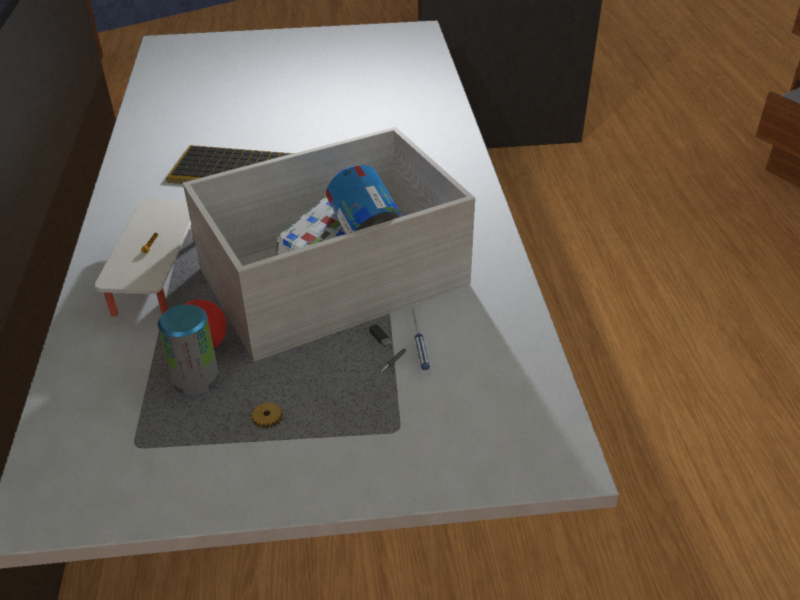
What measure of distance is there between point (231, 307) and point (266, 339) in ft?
0.278

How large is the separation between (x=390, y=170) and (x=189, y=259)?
0.385m

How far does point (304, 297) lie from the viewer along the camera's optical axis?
47.86 inches

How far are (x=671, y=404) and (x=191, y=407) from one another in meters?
1.243

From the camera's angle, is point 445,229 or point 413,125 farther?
point 413,125

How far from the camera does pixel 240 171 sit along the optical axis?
1.336 m

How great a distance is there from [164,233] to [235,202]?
129 millimetres

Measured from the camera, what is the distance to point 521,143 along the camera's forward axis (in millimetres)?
2918

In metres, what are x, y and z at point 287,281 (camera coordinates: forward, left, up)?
(1.183, 0.160, 0.026)

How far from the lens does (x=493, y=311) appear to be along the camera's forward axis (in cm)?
132.5

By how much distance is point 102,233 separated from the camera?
59.14 inches

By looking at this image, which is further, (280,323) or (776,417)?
(776,417)

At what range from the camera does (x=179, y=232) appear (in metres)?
1.374

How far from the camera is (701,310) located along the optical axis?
224.0 cm

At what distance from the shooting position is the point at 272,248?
145.5cm

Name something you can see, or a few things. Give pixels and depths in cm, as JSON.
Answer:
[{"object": "plug", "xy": [379, 335], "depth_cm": 126.8}, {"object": "screwdriver", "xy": [421, 347], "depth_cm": 124.2}]

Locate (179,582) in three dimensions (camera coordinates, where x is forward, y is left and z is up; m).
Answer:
(1.628, 0.432, -0.553)

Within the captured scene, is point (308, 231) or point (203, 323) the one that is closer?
point (203, 323)
